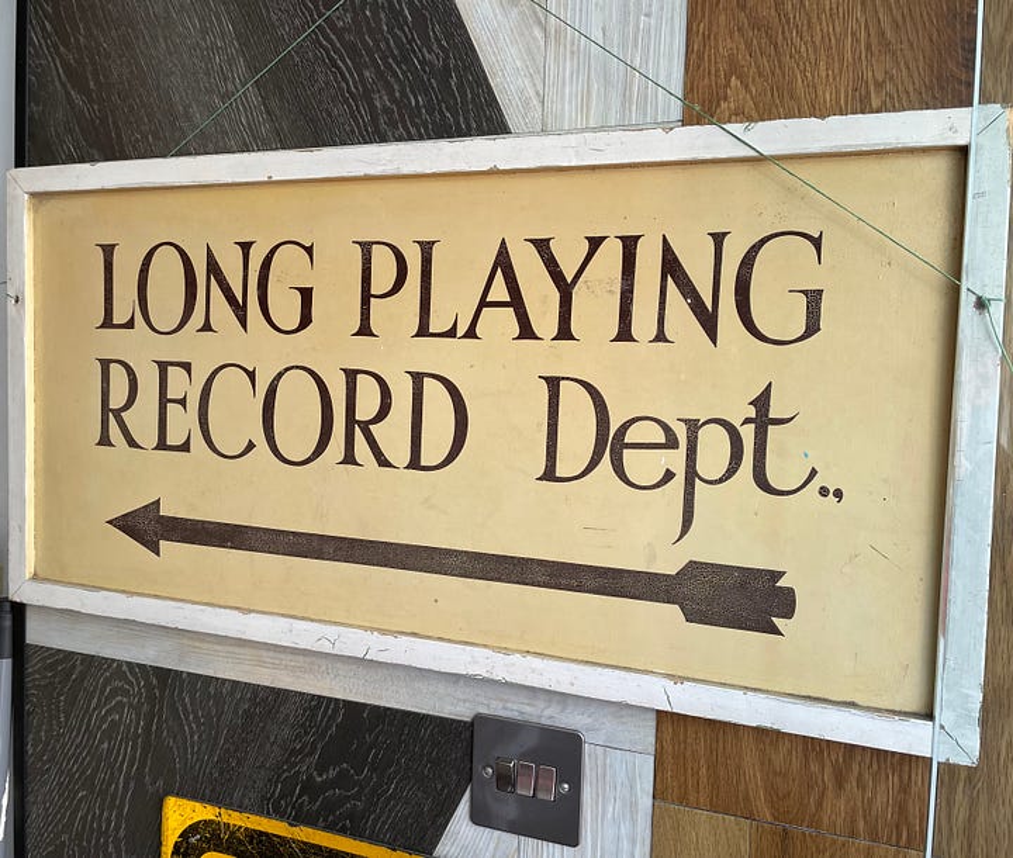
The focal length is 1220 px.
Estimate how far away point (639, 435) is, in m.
0.87
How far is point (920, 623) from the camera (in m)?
0.82
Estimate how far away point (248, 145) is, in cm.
97.6
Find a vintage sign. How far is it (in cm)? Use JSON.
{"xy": [517, 407], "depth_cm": 89.6}
